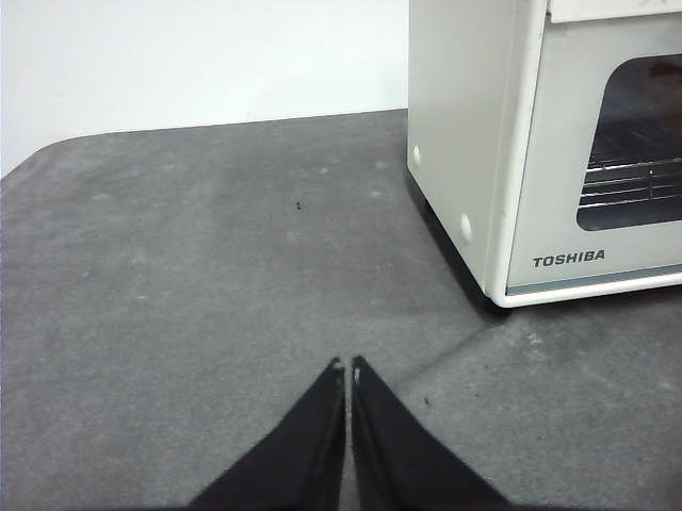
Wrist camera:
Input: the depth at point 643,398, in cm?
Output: The depth is 25 centimetres.
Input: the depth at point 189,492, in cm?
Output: The depth is 22 centimetres.
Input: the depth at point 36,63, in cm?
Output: The depth is 62 centimetres.
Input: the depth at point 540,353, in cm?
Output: The depth is 28 centimetres.
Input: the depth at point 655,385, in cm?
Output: The depth is 26 centimetres.
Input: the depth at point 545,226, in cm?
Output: The depth is 25 centimetres.
